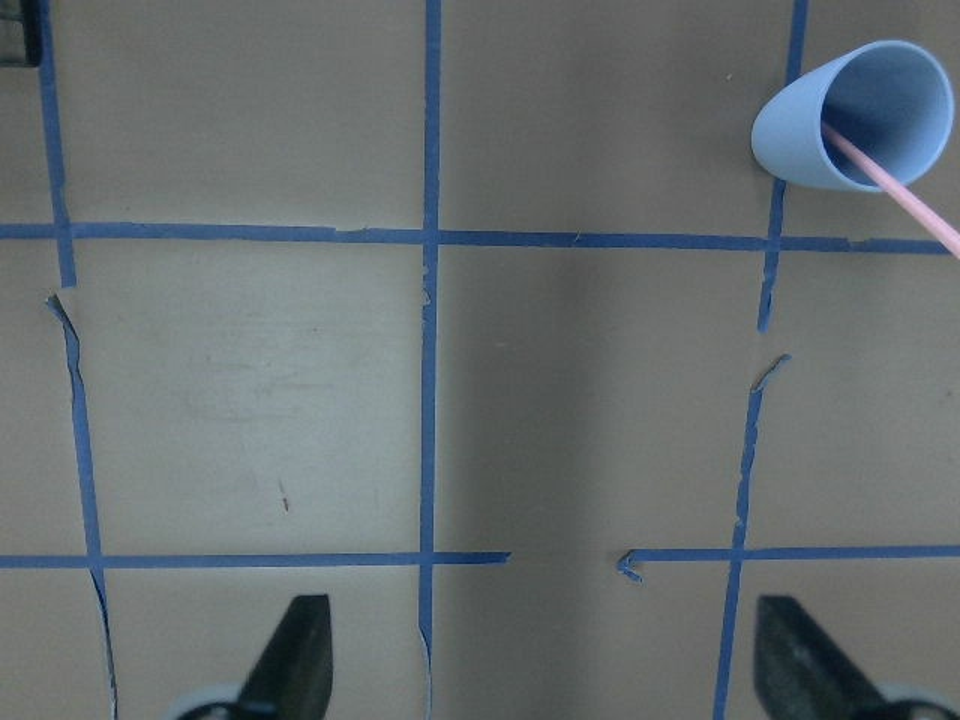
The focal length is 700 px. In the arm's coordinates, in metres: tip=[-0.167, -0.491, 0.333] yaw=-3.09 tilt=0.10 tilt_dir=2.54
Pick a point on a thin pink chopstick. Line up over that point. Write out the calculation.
Thin pink chopstick: at (891, 186)
Where the gripper would land: (468, 363)
Error right in the image ≈ 0.226 m
Error up in the image ≈ 0.108 m
Image right, in the arm's axes = (cos(yaw), sin(yaw)) = (cos(-3.09), sin(-3.09)) = (-0.999, -0.052)
Image up, in the arm's axes = (-sin(yaw), cos(yaw)) = (0.052, -0.999)
Move = error right × image right + error up × image up = 0.226 × (-0.999, -0.052) + 0.108 × (0.052, -0.999) = (-0.220, -0.120) m
Target = tip + move = (-0.167, -0.491) + (-0.220, -0.120) = (-0.387, -0.611) m
Distance to move = √((-0.220)² + (-0.120)²) = 0.251 m
Lined up already (within 0.02 m)? 0.251 ≥ 0.02, so no
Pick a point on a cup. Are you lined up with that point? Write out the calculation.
Cup: at (885, 96)
Where the gripper would land: (468, 363)
Error right in the image ≈ 0.251 m
Error up in the image ≈ 0.165 m
Image right, in the arm's axes = (cos(yaw), sin(yaw)) = (cos(-3.09), sin(-3.09)) = (-0.999, -0.052)
Image up, in the arm's axes = (-sin(yaw), cos(yaw)) = (0.052, -0.999)
Move = error right × image right + error up × image up = 0.251 × (-0.999, -0.052) + 0.165 × (0.052, -0.999) = (-0.242, -0.178) m
Target = tip + move = (-0.167, -0.491) + (-0.242, -0.178) = (-0.409, -0.669) m
Distance to move = √((-0.242)² + (-0.178)²) = 0.300 m
Lined up (within 0.02 m)? 0.300 ≥ 0.02, so no
